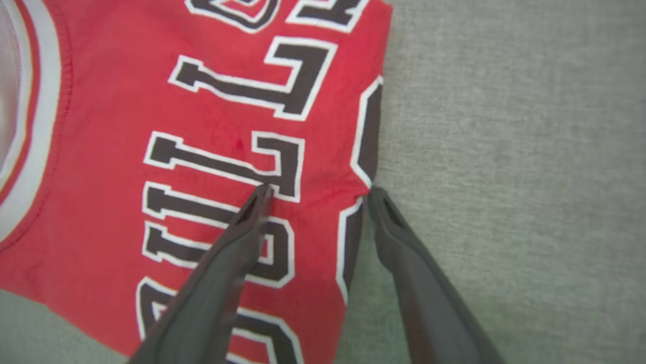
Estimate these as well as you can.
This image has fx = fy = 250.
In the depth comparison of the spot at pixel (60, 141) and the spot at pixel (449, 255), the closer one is the spot at pixel (449, 255).
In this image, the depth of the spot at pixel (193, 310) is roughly 5.7 cm.
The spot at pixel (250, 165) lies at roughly 10.1 cm from the camera.
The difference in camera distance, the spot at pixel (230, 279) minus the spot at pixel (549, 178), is -2.1 cm.
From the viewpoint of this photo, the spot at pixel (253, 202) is 9.2 cm away.
